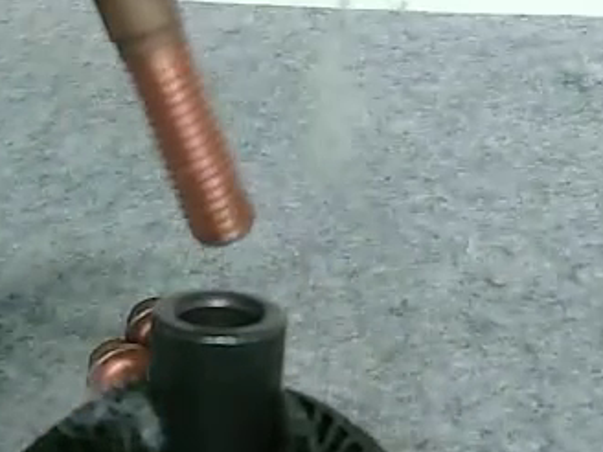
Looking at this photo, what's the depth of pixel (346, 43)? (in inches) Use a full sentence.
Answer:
Pixel (346, 43) appears at a camera distance of 17.5 in.
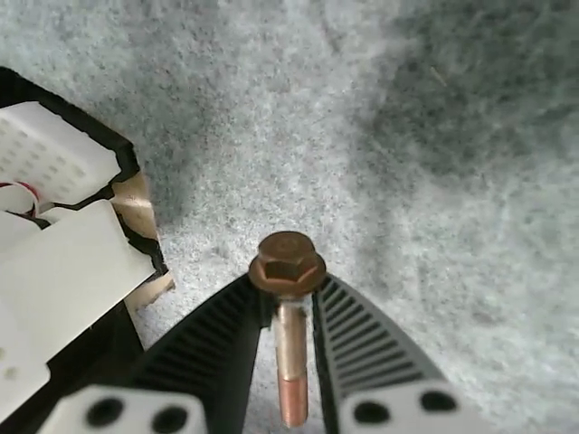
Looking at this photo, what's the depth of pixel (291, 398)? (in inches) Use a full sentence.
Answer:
Pixel (291, 398) appears at a camera distance of 5.4 in.
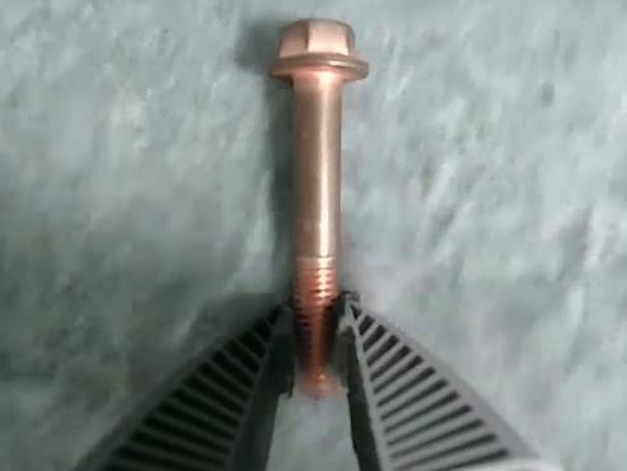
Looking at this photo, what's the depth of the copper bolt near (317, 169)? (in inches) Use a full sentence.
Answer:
The copper bolt near (317, 169) appears at a camera distance of 4.4 in.
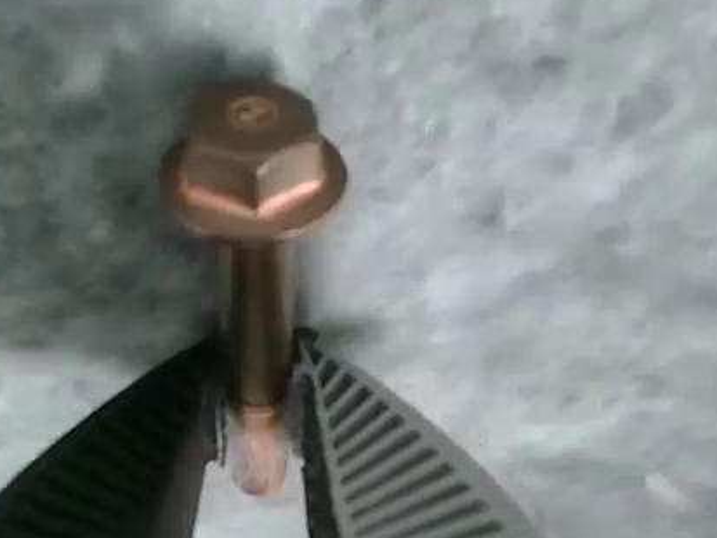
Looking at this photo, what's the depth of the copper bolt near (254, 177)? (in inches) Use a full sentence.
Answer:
The copper bolt near (254, 177) appears at a camera distance of 2.9 in.
